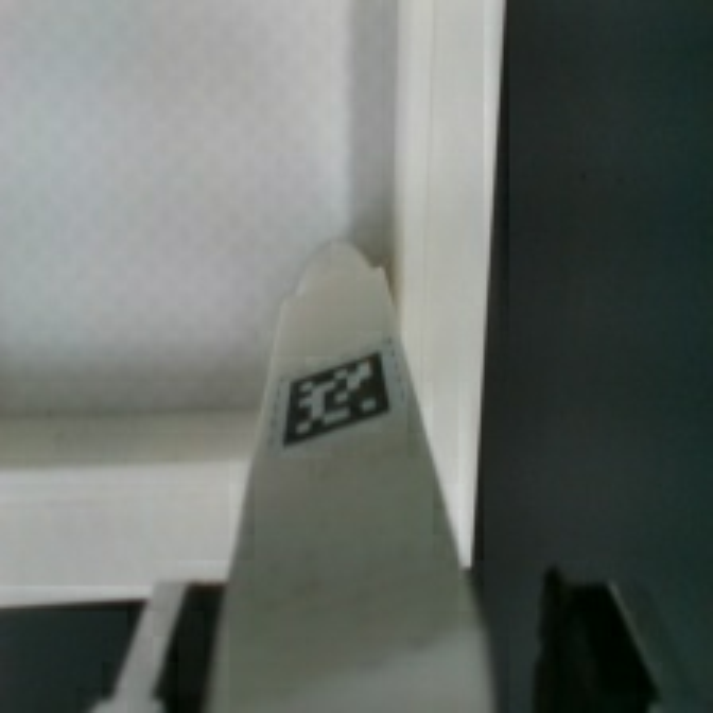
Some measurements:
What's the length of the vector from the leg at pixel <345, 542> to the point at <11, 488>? 13.9 centimetres.
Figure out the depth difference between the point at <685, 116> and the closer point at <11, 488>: 3.0 centimetres.
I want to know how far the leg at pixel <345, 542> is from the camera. 6.7 centimetres.
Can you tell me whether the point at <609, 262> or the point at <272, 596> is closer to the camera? The point at <272, 596>.
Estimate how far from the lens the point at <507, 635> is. 21.6 centimetres.
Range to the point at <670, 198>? 19.0 centimetres.
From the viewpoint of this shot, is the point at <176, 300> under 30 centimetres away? Yes.
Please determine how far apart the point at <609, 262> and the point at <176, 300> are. 16.0 centimetres.
